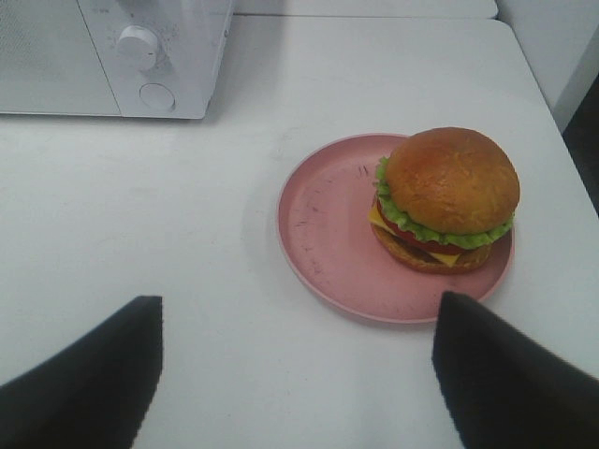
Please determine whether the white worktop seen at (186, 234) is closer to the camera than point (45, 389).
no
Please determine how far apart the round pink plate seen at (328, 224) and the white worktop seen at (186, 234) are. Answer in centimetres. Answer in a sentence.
The estimated distance from the white worktop seen at (186, 234) to the round pink plate seen at (328, 224) is 13.6 centimetres.
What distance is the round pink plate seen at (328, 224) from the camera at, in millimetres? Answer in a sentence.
The round pink plate seen at (328, 224) is at a depth of 447 millimetres.
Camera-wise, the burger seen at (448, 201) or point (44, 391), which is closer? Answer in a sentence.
In the comparison between the burger seen at (448, 201) and point (44, 391), the closer to the camera is point (44, 391).
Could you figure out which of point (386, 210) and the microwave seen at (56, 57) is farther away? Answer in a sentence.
Given point (386, 210) and the microwave seen at (56, 57), the farther one from the lens is the microwave seen at (56, 57).
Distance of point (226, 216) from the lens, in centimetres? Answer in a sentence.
Seen from the camera, point (226, 216) lies at a depth of 45.7 centimetres.
